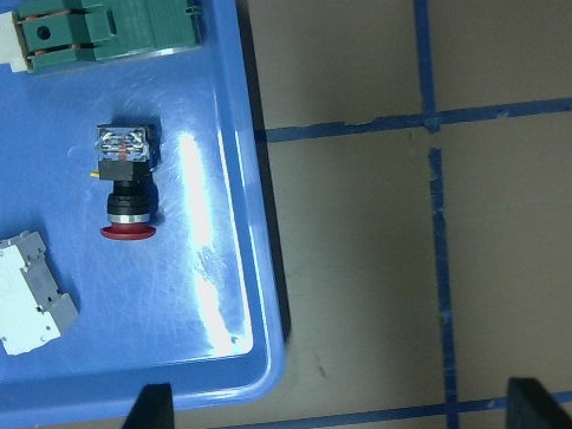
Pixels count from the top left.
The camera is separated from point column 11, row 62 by 35.4 cm.
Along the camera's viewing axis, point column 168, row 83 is 39.1 cm out.
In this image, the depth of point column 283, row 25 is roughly 38.2 cm.
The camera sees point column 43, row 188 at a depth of 40.9 cm.
